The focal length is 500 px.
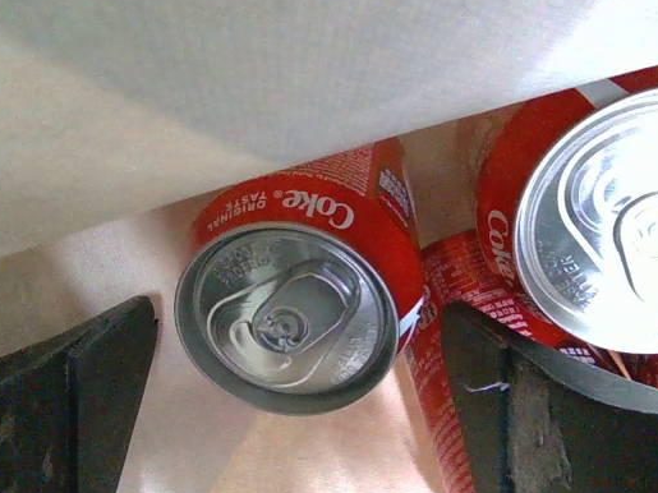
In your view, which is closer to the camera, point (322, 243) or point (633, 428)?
point (633, 428)

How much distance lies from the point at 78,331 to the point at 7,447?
0.04m

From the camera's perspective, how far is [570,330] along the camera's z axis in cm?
10.8

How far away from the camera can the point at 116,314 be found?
0.12 metres

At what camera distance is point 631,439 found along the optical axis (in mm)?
65

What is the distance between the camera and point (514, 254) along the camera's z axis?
10.7 cm

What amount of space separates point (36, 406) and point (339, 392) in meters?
0.07

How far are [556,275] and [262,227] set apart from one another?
62 mm

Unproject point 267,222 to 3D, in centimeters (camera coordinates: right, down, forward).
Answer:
(-1.3, -0.5, 10.5)

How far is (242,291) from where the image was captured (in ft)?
0.37

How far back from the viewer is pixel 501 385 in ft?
0.35

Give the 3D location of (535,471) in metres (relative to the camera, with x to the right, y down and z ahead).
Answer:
(0.037, 0.041, 0.091)

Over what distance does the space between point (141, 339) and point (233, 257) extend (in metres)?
0.04

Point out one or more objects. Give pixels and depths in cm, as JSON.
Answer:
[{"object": "Coke can", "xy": [284, 309], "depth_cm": 11.2}]

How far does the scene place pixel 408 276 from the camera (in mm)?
115

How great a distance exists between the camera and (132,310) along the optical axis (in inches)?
4.99

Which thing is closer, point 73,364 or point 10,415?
point 10,415

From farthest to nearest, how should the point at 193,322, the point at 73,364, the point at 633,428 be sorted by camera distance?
the point at 193,322, the point at 73,364, the point at 633,428
